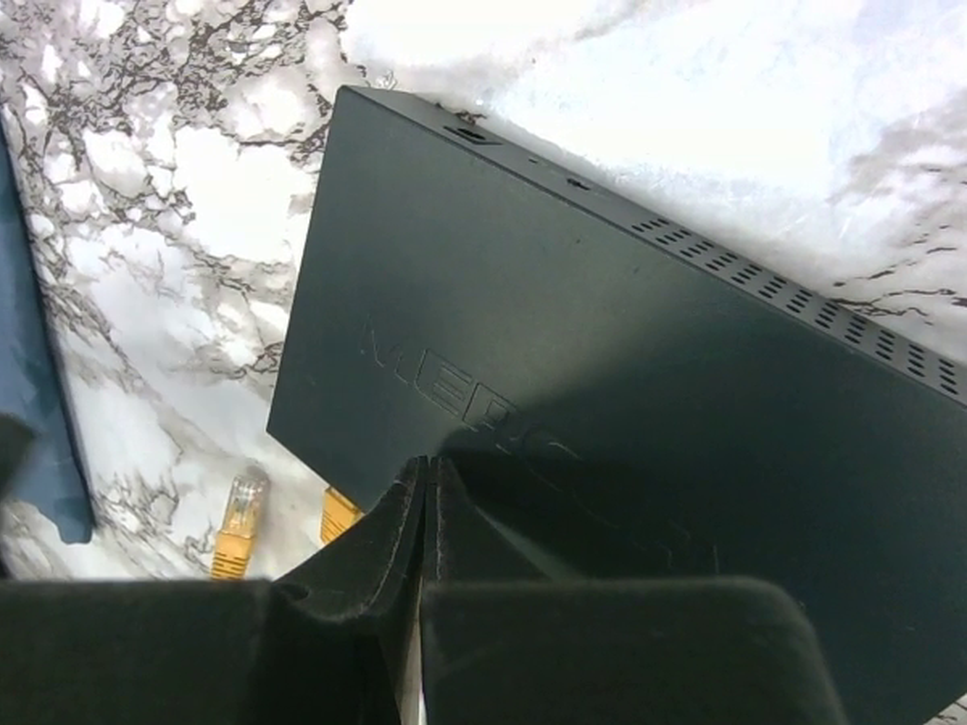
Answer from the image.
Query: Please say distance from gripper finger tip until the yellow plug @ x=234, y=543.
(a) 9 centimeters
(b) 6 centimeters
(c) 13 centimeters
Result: (c)
